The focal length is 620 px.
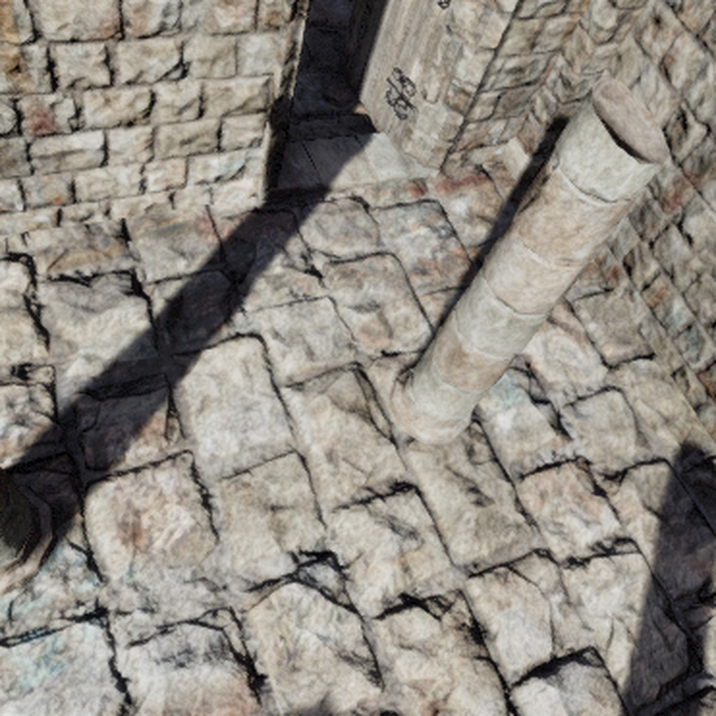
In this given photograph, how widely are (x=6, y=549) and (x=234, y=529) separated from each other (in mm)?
1507

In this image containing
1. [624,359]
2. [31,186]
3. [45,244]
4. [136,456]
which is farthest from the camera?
[624,359]

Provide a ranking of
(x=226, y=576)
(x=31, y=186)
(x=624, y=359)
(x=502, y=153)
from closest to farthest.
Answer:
(x=226, y=576) → (x=31, y=186) → (x=624, y=359) → (x=502, y=153)

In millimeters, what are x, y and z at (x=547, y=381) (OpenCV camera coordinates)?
(1888, 210, 6073)

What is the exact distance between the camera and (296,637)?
180 inches

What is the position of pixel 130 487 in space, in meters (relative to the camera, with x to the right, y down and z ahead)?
(-1.72, 0.96, 4.88)

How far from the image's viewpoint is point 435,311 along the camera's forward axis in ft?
20.3

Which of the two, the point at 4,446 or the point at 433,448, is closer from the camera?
the point at 4,446

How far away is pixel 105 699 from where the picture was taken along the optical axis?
4211mm

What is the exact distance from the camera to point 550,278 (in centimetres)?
350

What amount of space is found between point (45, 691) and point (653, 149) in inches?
188

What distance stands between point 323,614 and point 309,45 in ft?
22.1

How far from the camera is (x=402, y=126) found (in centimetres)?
688

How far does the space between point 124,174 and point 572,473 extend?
4919mm

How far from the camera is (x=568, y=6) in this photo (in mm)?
5617

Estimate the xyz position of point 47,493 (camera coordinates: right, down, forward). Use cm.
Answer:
(-228, 97, 475)

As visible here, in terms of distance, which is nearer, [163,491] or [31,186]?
[163,491]

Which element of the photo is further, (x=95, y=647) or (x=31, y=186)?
(x=31, y=186)

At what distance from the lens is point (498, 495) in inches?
212

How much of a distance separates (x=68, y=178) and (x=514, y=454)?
467cm

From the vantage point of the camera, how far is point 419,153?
6.94 m

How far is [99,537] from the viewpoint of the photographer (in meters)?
4.67

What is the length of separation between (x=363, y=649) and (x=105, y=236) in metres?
4.31
